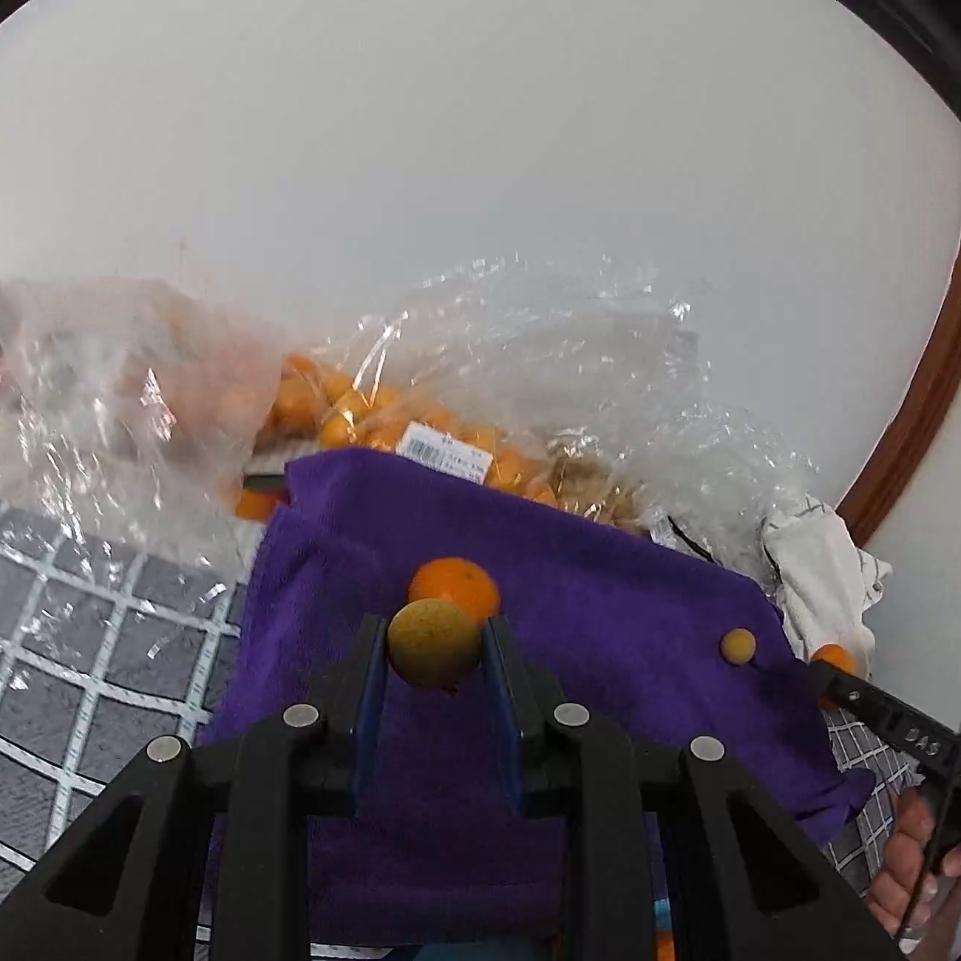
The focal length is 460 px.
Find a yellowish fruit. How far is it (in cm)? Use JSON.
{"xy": [434, 642], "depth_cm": 10.8}
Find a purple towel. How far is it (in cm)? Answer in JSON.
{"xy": [627, 619], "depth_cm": 25.9}
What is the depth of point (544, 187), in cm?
26.9
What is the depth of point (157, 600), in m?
0.16
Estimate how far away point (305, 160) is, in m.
0.25
